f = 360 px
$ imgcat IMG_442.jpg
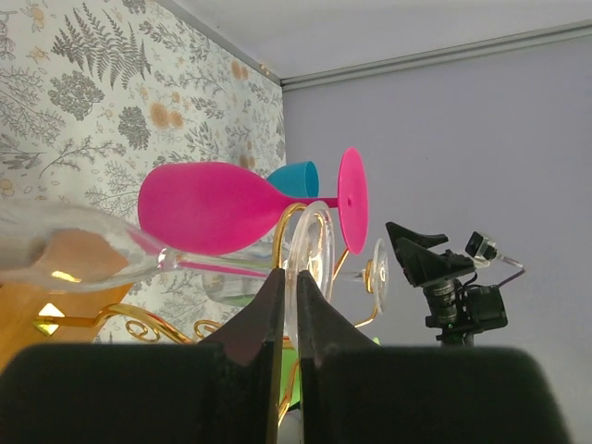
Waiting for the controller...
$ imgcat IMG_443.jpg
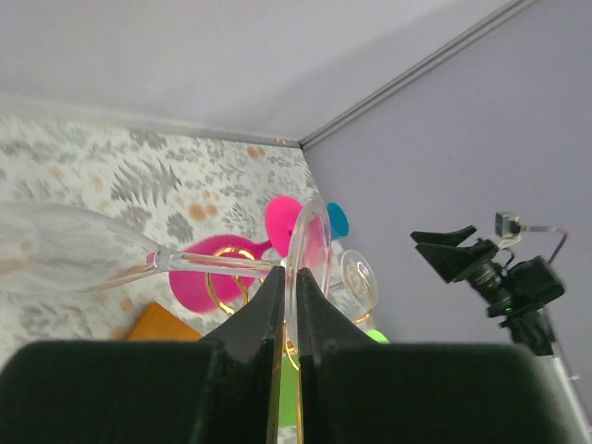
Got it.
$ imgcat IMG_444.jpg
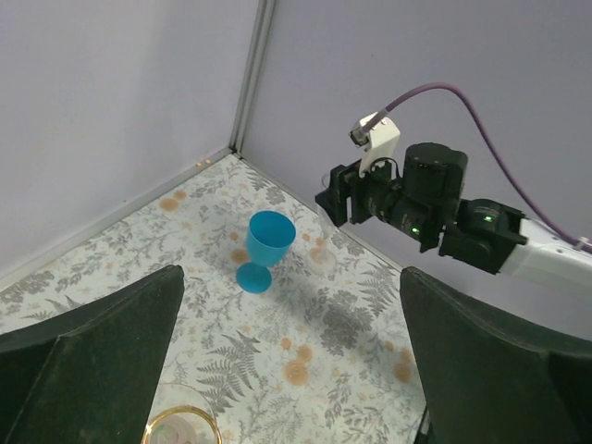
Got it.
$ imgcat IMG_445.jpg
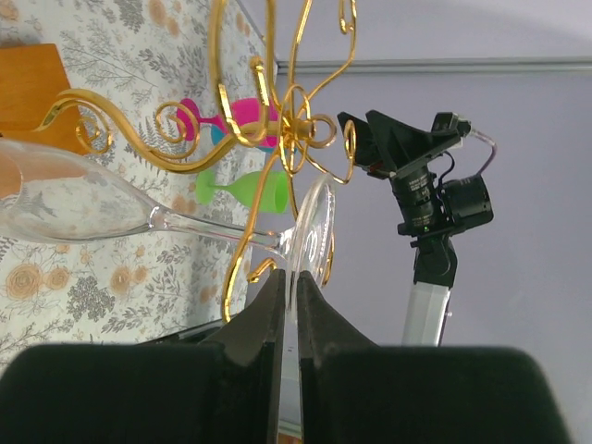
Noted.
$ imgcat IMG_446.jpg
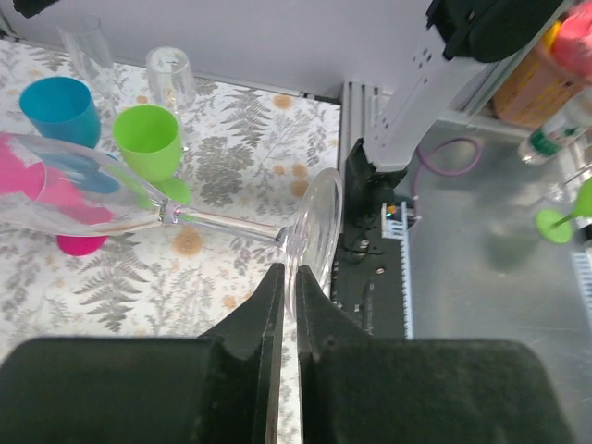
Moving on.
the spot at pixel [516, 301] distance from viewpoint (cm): 62.4
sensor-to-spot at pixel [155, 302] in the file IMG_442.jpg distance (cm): 54.1
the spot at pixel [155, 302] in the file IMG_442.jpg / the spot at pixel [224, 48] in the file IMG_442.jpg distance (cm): 53.3
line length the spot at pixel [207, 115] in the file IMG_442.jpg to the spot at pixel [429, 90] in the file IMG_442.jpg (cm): 59.7
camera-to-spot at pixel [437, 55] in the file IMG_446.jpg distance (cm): 36.1
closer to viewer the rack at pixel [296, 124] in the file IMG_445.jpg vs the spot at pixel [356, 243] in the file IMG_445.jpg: rack at pixel [296, 124] in the file IMG_445.jpg
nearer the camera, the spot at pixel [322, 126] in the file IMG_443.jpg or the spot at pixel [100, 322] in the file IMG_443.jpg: spot at pixel [100, 322] in the file IMG_443.jpg
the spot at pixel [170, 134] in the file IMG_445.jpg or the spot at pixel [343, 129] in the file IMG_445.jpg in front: spot at pixel [343, 129] in the file IMG_445.jpg
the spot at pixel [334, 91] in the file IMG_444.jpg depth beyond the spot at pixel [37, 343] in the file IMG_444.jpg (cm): 72.9
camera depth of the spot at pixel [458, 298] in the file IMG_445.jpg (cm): 91.9
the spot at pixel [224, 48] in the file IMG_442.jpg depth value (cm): 74.7
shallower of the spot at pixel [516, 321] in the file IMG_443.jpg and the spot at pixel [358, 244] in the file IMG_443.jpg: spot at pixel [516, 321] in the file IMG_443.jpg
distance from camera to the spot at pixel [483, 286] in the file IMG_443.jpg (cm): 62.9
